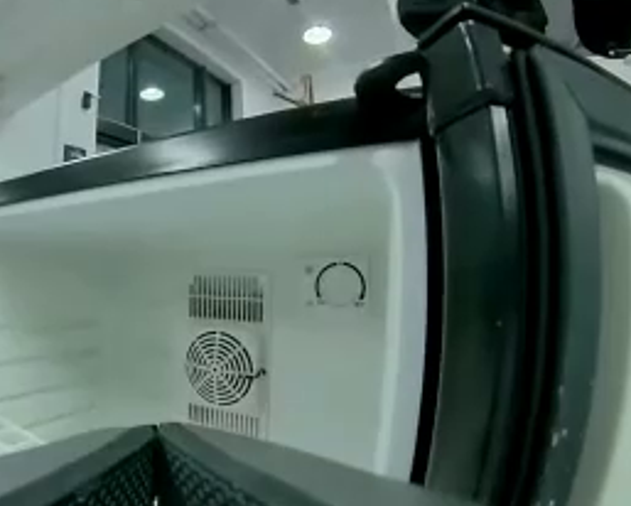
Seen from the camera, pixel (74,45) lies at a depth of 2.134 m.
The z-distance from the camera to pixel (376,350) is 0.364 m.
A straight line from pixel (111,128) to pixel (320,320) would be 4.798 m long.
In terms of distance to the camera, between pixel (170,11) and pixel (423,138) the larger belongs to pixel (170,11).
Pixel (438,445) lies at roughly 0.125 m from the camera.
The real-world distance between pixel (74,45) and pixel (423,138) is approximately 3.044 m.
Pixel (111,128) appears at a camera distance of 4.098 m.
